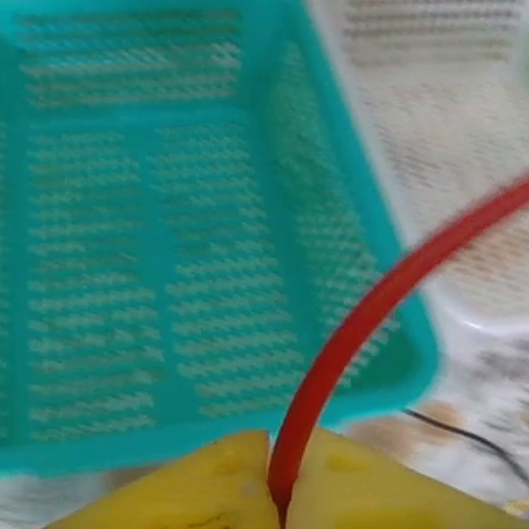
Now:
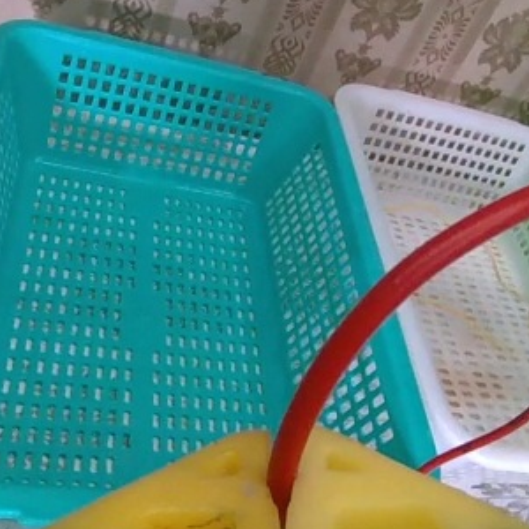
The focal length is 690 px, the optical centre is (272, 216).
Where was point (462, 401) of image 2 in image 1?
[493, 265]
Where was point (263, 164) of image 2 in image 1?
[248, 71]
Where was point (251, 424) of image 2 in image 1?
[275, 332]
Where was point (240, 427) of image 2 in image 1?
[266, 337]
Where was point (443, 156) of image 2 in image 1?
[437, 13]
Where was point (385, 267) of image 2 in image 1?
[369, 154]
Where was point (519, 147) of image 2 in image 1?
out of view
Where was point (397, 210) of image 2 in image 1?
[402, 82]
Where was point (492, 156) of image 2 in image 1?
out of view
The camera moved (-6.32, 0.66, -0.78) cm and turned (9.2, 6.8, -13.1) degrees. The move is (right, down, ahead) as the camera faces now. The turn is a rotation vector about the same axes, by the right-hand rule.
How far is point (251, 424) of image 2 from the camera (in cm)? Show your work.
Same point in image 1: (275, 332)
Lens distortion: small
With the camera's turn undone = (275, 332) rotated by (-9.2, -6.8, 13.1) degrees = (151, 439)
Parallax in x = 151 − 251 = -100 px
Pixels from centre = 151 − 272 = -121 px
Depth = (focal length × move right − pixels from centre × move ahead) ÷ parallax = (690 × (-6.32) − (-121) × (-0.78)) ÷ (-100) = (-4360.8 − 94.38) ÷ (-100) = -4455.18 ÷ (-100) = 44.6 cm
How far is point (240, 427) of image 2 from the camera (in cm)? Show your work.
Same point in image 1: (266, 337)
Lens distortion: small
With the camera's turn undone = (266, 337) rotated by (-9.2, -6.8, 13.1) degrees = (140, 442)
Parallax in x = 140 − 240 = -100 px
Pixels from centre = 140 − 272 = -132 px
Depth = (focal length × move right − pixels from centre × move ahead) ÷ parallax = (690 × (-6.32) − (-132) × (-0.78)) ÷ (-100) = (-4360.8 − 102.96) ÷ (-100) = -4463.76 ÷ (-100) = 44.6 cm
